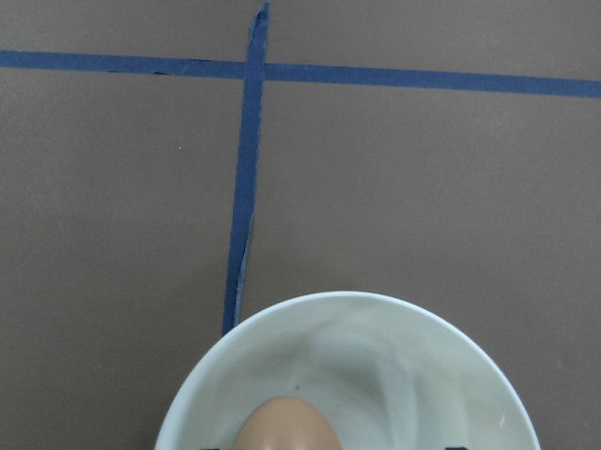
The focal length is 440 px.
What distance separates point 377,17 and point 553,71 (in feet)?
0.310

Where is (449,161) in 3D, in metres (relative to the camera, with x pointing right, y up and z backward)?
(0.071, 0.032, -0.209)

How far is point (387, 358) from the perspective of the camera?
0.572 ft

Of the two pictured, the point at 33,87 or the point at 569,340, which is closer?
the point at 569,340

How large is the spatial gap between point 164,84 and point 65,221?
0.080 metres

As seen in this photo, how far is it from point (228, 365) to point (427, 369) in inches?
2.97

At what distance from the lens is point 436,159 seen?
0.209m

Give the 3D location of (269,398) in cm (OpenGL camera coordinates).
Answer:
(-1.2, -6.9, -17.5)

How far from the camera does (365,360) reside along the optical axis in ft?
0.582

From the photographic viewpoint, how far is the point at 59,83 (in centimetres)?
21.2

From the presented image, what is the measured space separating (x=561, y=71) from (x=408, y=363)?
0.559 feet

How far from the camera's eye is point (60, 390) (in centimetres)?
17.8

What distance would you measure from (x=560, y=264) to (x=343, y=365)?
0.359 feet

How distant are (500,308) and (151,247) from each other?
156 mm

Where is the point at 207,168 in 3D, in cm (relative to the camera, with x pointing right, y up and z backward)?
(-4.4, 2.8, -20.4)

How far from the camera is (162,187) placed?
201 mm

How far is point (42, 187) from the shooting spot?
0.652 feet

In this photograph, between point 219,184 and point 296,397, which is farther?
point 219,184

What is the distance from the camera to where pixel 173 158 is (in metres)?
0.204

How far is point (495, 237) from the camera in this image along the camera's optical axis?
0.656 ft

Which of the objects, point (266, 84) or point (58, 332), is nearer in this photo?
point (58, 332)
